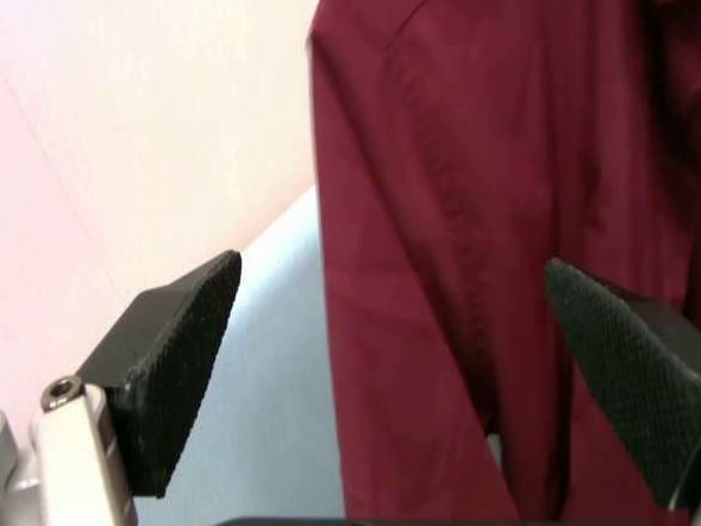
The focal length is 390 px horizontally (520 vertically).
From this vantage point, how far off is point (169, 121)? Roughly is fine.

About 56 centimeters.

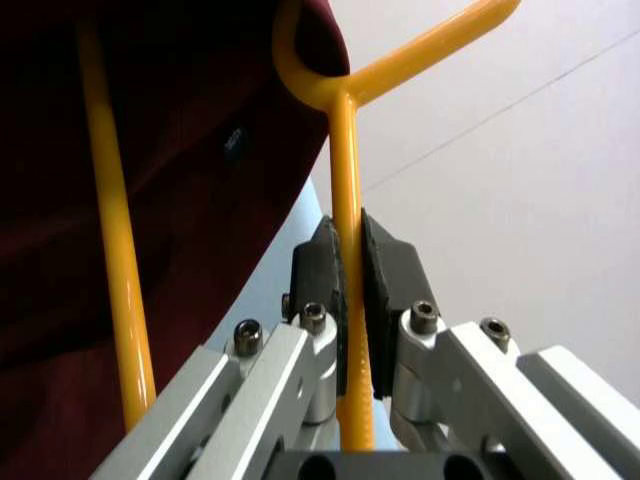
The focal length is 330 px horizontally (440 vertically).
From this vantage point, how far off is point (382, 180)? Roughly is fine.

About 61 centimeters.

